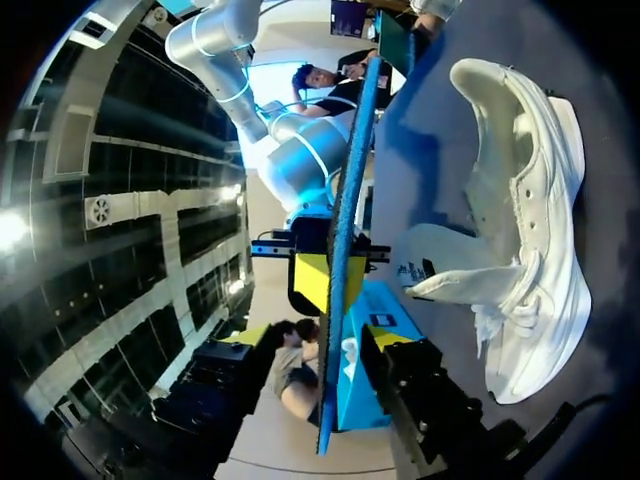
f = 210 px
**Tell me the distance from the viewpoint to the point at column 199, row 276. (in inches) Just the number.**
202.6

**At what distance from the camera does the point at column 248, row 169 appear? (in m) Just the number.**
2.143

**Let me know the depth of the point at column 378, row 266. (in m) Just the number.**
0.784

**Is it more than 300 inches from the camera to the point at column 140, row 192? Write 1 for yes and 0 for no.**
0

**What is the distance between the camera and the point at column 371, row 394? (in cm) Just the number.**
35.2

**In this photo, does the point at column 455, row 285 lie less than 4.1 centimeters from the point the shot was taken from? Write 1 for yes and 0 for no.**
0

